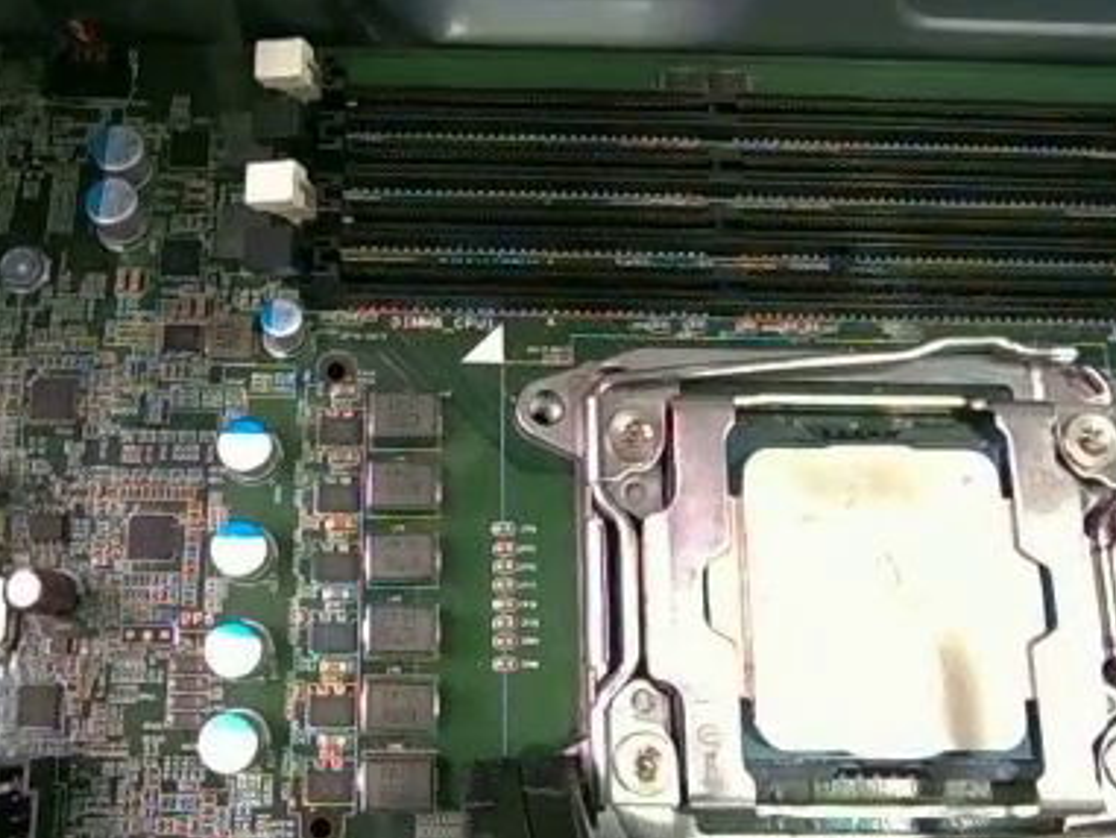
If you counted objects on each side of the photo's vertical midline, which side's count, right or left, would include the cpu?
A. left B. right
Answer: B
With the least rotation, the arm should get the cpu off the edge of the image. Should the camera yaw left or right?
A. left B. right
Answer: A
